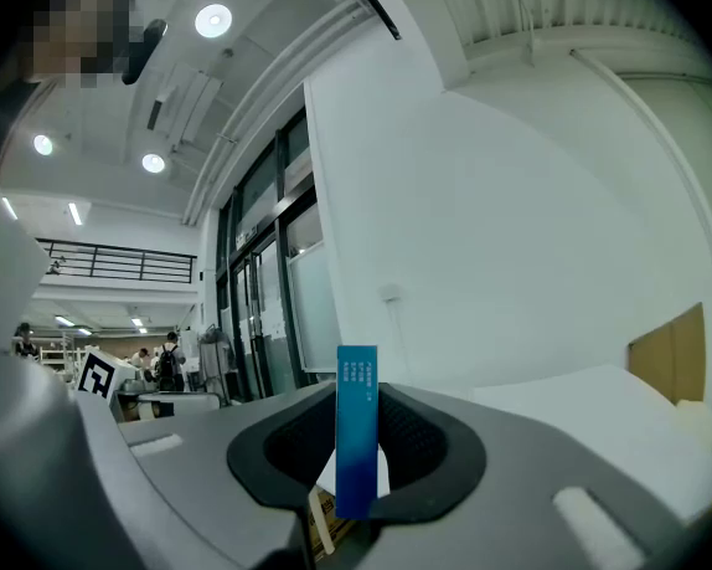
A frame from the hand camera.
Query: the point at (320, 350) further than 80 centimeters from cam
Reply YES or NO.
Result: YES
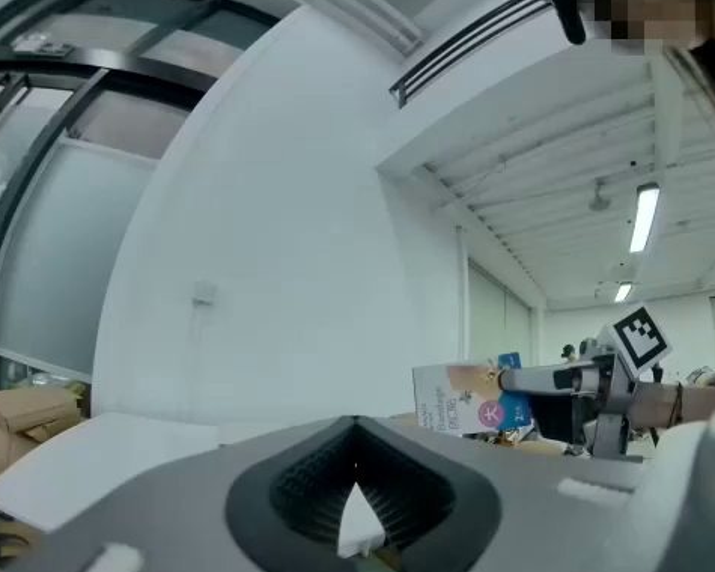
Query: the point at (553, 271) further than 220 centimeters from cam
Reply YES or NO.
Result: YES
